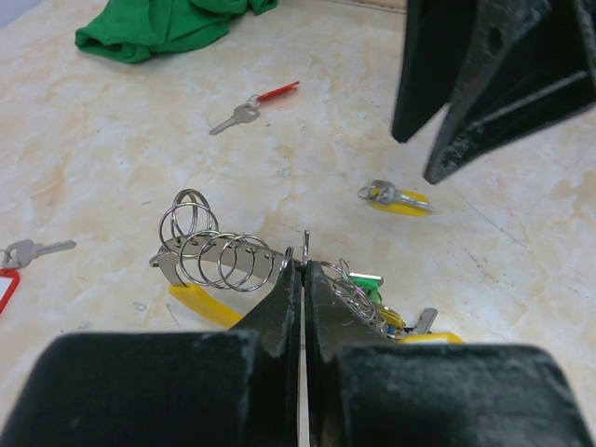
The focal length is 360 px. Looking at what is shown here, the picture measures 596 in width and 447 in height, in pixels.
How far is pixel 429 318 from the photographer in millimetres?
244

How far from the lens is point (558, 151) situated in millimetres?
321

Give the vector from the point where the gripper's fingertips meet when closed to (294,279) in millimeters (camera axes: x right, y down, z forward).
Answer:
(-4, 0, -22)

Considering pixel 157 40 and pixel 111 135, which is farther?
pixel 157 40

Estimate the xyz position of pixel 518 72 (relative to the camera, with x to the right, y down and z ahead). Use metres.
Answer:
(0.088, -0.062, 0.148)

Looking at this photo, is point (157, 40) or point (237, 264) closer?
point (237, 264)

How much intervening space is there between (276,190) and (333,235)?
64mm

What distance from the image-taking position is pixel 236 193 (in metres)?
0.306

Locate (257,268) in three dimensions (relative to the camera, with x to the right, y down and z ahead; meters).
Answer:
(-0.018, 0.018, 0.145)

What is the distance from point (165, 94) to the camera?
1.239ft

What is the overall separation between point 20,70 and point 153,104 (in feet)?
0.588

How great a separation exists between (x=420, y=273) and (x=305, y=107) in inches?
7.78

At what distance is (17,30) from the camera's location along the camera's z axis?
45.2 cm

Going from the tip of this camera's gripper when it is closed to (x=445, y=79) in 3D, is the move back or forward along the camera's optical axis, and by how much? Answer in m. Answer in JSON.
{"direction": "forward", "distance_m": 0.044}

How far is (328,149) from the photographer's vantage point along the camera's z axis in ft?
1.080

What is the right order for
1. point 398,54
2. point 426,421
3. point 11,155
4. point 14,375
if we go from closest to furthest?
point 426,421 < point 14,375 < point 11,155 < point 398,54

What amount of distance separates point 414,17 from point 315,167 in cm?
16.1

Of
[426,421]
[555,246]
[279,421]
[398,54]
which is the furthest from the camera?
[398,54]

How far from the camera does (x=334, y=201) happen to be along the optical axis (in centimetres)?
29.8

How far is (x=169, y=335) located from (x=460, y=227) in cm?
28.1

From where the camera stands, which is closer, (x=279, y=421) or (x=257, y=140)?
(x=279, y=421)

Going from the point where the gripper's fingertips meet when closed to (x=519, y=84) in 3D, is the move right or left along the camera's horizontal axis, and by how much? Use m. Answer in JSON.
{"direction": "right", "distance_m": 0.091}

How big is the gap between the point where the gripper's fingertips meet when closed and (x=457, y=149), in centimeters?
9.6

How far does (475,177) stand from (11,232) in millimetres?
385

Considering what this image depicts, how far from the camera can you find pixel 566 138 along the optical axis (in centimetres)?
32.9

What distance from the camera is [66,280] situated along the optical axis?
26.6cm

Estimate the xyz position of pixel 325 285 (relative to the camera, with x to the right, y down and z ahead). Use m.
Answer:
(0.008, 0.020, 0.121)
